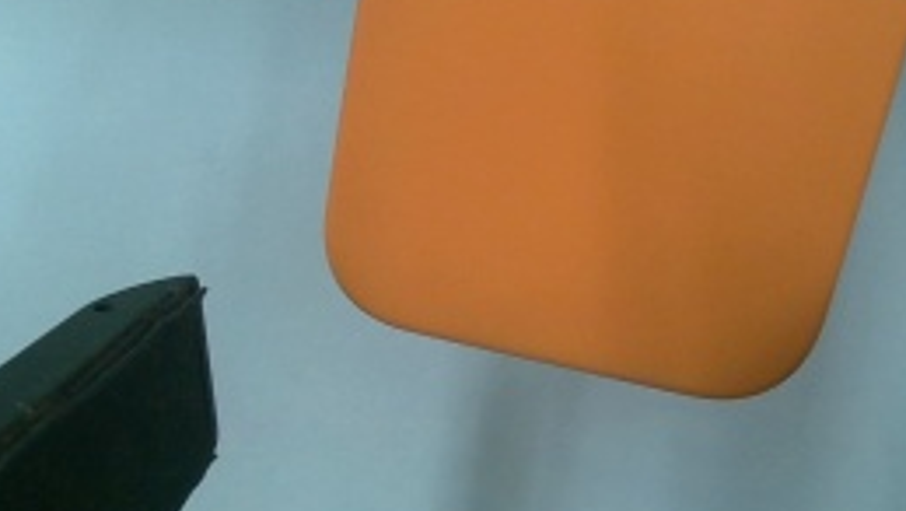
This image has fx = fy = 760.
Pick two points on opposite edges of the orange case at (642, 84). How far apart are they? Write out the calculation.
Physical span ≈ 7.3 cm
Edge pixels: (353, 36), (881, 124)
Span in pixels = sqrt((881 - 353)^2 + (124 - 36)^2) = 535 px
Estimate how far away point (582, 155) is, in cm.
10.4
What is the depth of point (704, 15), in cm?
9.6
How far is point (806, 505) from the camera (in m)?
0.166
